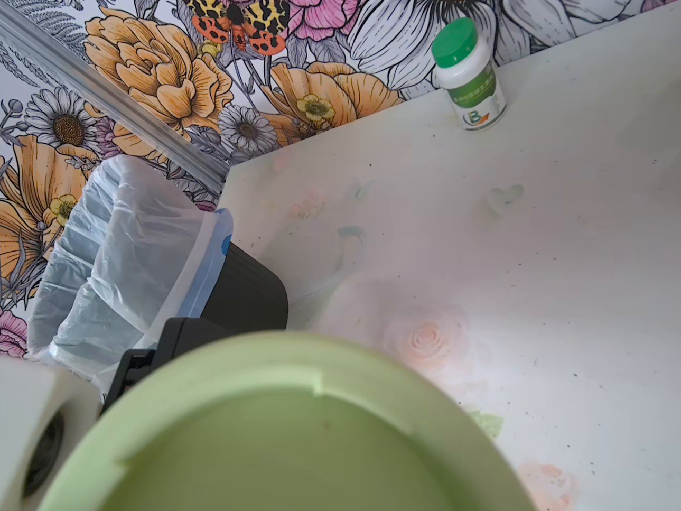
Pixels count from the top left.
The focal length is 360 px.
**Depth of the spot at pixel (295,167) minus depth of the spot at pixel (655,140)?**
29.8 centimeters.

**How far does the spot at pixel (309,102) lie from the point of view of this shot?**
60.8 centimeters.

**Please tell me whether the spot at pixel (201,115) or the spot at pixel (8,332) is farther from the camera.**
The spot at pixel (201,115).

**How far does the spot at pixel (28,2) lie from the point of view of this shot?**
52.6 centimeters.

**Range to the spot at pixel (267,95)?**
60.9 centimeters.

**How far is the spot at pixel (267,95) away from the spot at pixel (309,102)?**
7.3 centimeters.

